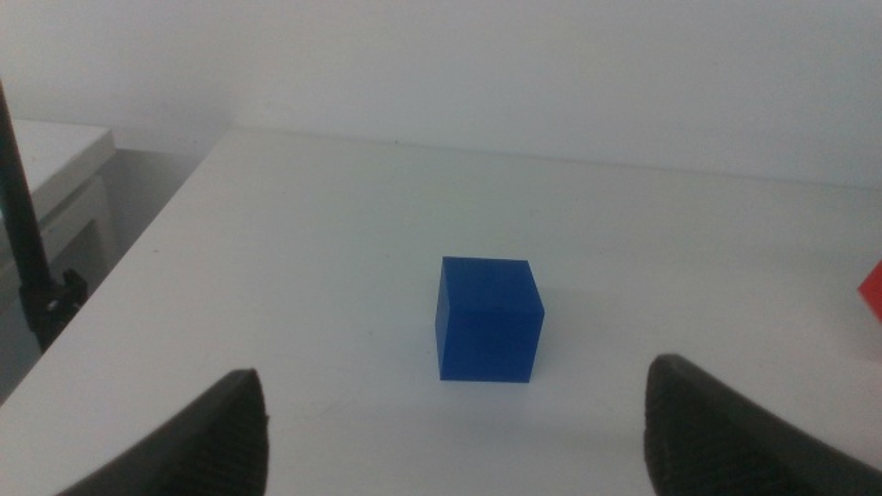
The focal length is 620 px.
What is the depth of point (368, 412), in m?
0.321
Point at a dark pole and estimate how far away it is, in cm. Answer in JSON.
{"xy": [28, 236], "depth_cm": 43.5}
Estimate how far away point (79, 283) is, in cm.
47.5
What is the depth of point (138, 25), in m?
0.580
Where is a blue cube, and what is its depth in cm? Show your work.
Location: (488, 320)
Opposite edges: (487, 381), (492, 260)
Apparent span = √((492 - 487)² + (381 - 260)²) = 121 px
Physical span ≈ 6.7 cm
Distance from the camera = focal length · physical span / apparent span = 620 · 6.7 / 121 = 34.3 cm
